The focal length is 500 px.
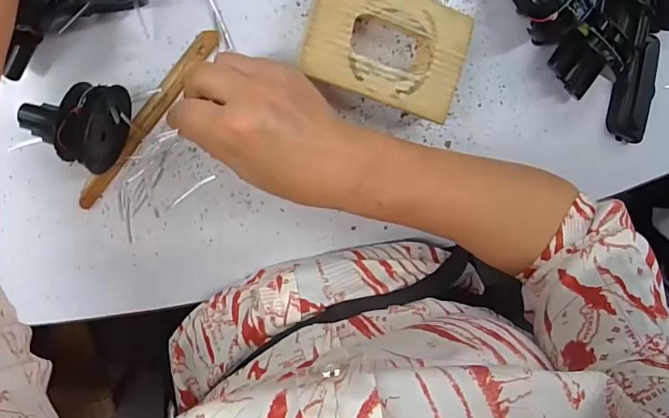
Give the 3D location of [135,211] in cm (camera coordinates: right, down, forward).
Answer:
(-16.3, 0.3, 38.5)

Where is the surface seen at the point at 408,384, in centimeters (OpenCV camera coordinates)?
(3.6, 7.5, 20.7)

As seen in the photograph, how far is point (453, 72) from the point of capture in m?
0.359

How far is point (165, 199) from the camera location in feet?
1.272

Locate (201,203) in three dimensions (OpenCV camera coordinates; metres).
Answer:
(-0.107, -0.004, 0.393)

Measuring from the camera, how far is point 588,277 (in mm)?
300

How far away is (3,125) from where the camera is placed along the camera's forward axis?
1.111 feet

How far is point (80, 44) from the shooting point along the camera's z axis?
13.24 inches

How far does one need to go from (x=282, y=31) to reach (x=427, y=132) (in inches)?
5.74

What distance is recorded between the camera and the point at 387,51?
1.245 feet

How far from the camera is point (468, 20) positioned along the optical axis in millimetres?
349

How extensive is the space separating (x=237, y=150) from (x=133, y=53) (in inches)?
5.61

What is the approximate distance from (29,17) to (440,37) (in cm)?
29.9

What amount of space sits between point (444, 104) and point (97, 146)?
10.14 inches

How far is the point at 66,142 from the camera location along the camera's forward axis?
0.298 metres

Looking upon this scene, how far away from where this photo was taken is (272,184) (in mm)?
298
